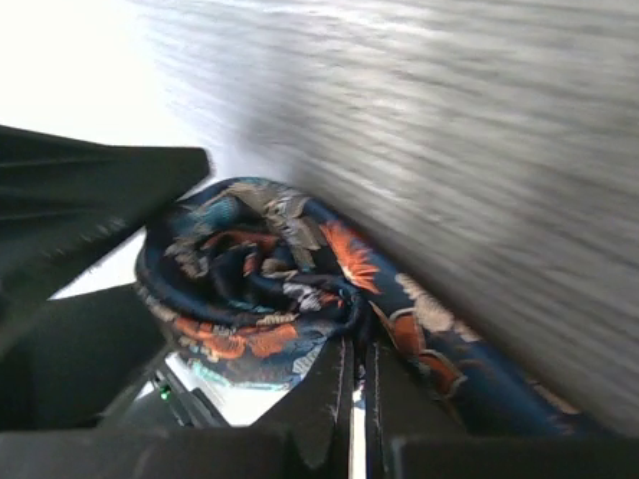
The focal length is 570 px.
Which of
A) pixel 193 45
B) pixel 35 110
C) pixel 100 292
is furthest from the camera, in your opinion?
pixel 35 110

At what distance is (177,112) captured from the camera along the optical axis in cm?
21.6

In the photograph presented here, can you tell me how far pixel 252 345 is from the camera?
0.454 feet

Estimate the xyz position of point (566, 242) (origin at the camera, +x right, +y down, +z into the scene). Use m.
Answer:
(0.040, 0.000, 0.088)

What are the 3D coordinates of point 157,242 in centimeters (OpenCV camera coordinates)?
(-4.4, 0.1, 15.8)

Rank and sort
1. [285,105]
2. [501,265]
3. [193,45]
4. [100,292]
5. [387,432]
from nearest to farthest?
[387,432], [501,265], [285,105], [193,45], [100,292]

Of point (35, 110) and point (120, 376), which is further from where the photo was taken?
point (35, 110)

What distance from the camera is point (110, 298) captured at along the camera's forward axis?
0.21 metres

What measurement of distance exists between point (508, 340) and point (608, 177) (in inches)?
1.72

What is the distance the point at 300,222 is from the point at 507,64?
0.252 ft

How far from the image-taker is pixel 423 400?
9.3 centimetres

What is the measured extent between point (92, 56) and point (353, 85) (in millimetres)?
205

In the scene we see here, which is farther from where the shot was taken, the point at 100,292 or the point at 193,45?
the point at 100,292

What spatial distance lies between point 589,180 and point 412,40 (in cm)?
4.0

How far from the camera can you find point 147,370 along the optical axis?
193 millimetres

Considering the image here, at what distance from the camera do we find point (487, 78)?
0.290 feet

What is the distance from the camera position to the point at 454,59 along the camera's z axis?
93 mm

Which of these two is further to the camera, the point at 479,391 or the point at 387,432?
the point at 479,391

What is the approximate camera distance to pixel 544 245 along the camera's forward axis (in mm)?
92

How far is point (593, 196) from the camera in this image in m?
0.08

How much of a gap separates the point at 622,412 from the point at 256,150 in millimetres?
121

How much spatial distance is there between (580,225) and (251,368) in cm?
9.0

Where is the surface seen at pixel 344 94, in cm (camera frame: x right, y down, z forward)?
(0.6, -3.1, 12.3)
